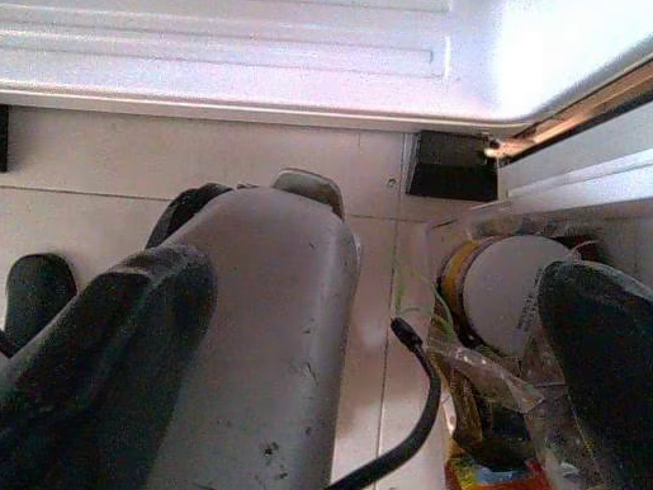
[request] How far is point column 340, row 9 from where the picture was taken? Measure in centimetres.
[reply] 40.7 centimetres.
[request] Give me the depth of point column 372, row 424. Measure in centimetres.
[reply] 60.2 centimetres.
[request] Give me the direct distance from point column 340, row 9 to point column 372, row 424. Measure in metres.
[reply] 0.445 metres.
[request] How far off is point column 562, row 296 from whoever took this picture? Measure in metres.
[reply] 0.093 metres.
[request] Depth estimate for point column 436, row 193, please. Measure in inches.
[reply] 21.9 inches.
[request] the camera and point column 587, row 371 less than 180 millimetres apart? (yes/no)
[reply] Yes.
